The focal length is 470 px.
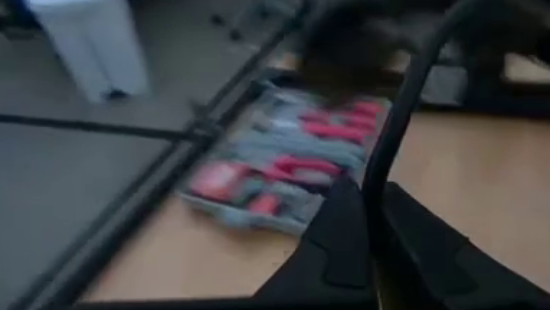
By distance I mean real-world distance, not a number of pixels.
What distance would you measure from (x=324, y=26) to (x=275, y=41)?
9.097 feet

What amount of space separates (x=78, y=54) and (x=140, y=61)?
317 mm

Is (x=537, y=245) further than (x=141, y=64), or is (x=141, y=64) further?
(x=141, y=64)

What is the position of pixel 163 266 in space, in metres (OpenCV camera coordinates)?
(-0.119, 0.120, 0.536)

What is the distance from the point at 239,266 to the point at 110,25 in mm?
2273

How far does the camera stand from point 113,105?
2685mm

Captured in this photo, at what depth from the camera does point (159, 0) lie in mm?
4125

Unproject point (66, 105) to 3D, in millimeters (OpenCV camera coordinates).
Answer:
(-1175, -286, 2803)

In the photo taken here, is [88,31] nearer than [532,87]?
No

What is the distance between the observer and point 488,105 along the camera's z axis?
603mm

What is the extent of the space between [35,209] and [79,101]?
93.3 cm

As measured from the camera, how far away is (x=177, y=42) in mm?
3254

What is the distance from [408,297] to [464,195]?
1.558ft

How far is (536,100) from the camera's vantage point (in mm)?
583

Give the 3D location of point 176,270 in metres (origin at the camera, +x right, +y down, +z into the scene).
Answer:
(-0.104, 0.123, 0.527)

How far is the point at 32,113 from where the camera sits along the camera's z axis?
9.268 feet

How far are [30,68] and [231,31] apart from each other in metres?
1.42

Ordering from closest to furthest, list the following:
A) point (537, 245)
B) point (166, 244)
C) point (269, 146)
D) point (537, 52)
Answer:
1. point (537, 52)
2. point (537, 245)
3. point (166, 244)
4. point (269, 146)

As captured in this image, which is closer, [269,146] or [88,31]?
[269,146]

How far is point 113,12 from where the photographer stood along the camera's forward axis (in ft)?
8.06

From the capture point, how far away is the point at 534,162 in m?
0.52

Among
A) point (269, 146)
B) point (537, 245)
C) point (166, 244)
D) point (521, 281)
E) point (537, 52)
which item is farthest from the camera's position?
point (269, 146)

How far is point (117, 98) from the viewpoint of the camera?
2742mm
